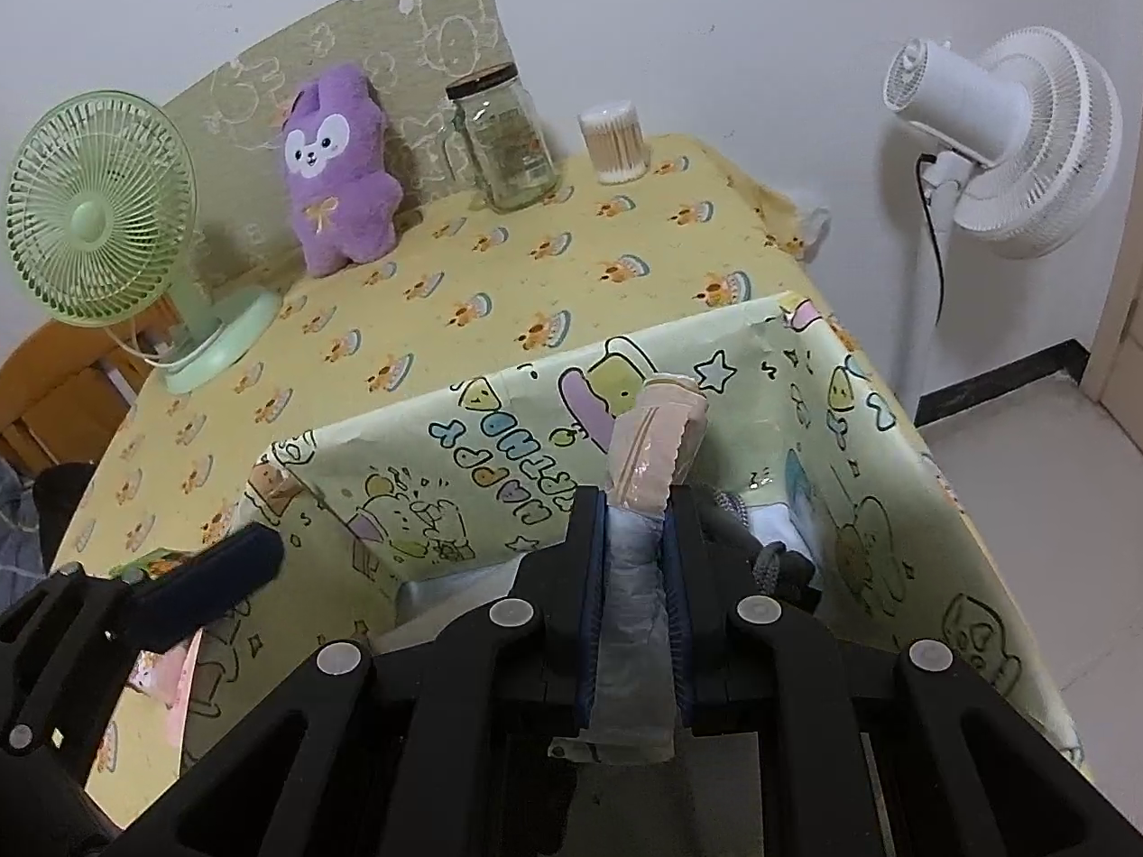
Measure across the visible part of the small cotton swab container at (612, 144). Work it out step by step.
True size ≈ 5.6 cm
Edges: (588, 153), (642, 134)
Size in pixels = sqrt((642 - 588)^2 + (153 - 134)^2) = 57 px
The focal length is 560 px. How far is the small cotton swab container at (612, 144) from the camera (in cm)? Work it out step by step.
Distance from the camera = focal length * true size / size in pixels = 560 * 5.6 / 57 = 55.0 cm
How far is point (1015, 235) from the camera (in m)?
0.480
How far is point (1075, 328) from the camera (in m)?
0.965
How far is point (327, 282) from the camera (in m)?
0.535
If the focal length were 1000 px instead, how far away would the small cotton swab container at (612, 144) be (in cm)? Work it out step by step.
Distance from the camera = focal length * true size / size in pixels = 1000 * 5.6 / 57 = 98.2 cm
